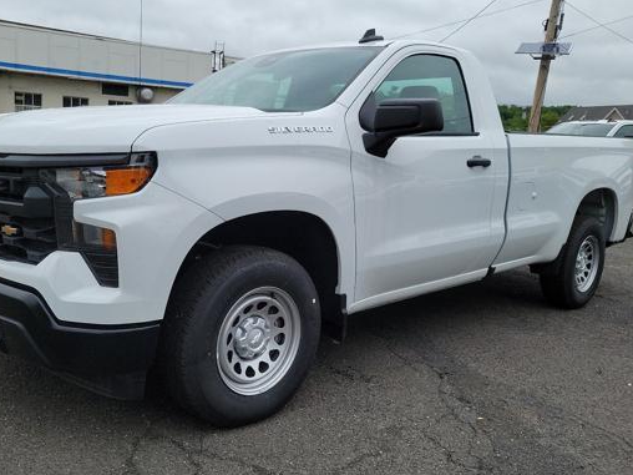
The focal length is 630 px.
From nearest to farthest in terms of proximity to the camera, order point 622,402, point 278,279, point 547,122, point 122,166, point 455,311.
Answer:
point 122,166 → point 278,279 → point 622,402 → point 455,311 → point 547,122

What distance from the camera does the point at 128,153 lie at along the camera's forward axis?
2.47 meters

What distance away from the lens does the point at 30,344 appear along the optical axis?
99.6 inches

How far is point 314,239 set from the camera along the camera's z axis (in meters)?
3.36

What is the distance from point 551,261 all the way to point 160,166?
3.85m

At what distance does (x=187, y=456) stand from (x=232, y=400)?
32 centimetres

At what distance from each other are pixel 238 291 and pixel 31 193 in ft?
3.19

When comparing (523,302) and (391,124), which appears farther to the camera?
(523,302)

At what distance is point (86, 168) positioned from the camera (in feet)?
8.11

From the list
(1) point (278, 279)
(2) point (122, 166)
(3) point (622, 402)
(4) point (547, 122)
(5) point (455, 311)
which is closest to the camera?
(2) point (122, 166)

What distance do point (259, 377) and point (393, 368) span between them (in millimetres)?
1162

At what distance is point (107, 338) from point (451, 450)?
1.69m

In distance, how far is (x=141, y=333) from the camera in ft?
8.37

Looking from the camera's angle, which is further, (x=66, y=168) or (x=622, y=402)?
(x=622, y=402)

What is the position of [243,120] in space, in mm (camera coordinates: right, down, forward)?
(-335, -537, 2873)

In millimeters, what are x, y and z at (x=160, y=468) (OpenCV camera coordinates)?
(-669, 986, 2666)

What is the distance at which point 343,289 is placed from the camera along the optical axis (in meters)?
3.41

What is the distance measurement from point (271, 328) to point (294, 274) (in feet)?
1.02

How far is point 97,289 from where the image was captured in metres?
2.48

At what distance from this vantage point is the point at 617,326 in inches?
211

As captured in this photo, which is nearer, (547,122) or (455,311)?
(455,311)

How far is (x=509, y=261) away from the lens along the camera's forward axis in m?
4.84

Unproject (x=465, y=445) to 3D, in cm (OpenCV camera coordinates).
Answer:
(72, 101, 309)
